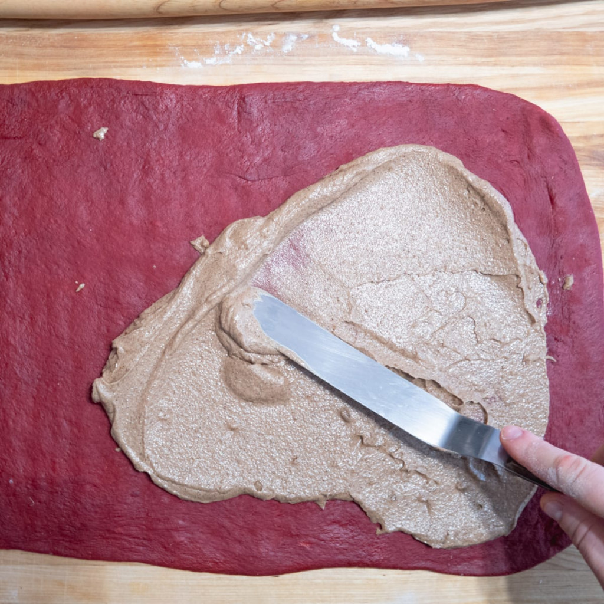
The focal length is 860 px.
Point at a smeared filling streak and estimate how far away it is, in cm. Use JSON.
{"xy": [376, 298], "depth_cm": 42.1}
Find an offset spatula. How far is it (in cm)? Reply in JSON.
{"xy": [381, 386], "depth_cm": 40.5}
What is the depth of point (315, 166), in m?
0.429
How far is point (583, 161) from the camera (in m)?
0.458
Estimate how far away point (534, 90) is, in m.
0.461
